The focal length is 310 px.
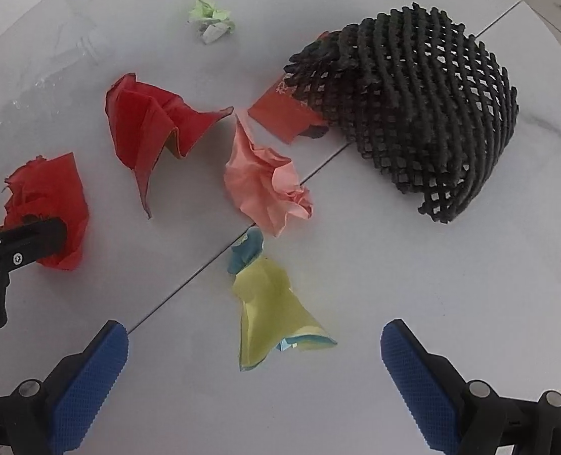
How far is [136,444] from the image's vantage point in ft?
0.417

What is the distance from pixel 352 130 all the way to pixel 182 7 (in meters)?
0.239

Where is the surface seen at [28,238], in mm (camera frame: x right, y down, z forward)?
(-117, 4, 111)

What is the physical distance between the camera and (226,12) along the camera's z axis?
0.205 metres

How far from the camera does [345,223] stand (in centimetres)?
16.1

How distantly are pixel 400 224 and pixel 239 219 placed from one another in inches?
3.41

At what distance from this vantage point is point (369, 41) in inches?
5.04

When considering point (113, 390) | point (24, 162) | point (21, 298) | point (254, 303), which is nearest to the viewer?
point (254, 303)

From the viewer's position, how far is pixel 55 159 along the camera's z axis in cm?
16.5

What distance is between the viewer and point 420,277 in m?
0.149

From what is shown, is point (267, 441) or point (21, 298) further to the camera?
point (21, 298)

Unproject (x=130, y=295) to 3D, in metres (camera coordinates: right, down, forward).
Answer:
(-0.083, 0.038, 0.156)

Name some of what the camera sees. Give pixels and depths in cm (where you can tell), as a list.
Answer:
- round white table (254,434): 12.9 cm
- black foam net sleeve (416,105)
- pink paper wad (265,182): 15.4 cm
- red ball (50,206): 15.1 cm

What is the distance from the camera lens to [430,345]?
137 mm

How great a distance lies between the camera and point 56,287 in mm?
160

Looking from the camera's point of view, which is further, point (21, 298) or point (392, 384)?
point (21, 298)

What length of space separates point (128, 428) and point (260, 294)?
0.113 meters

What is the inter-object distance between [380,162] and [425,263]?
0.190ft
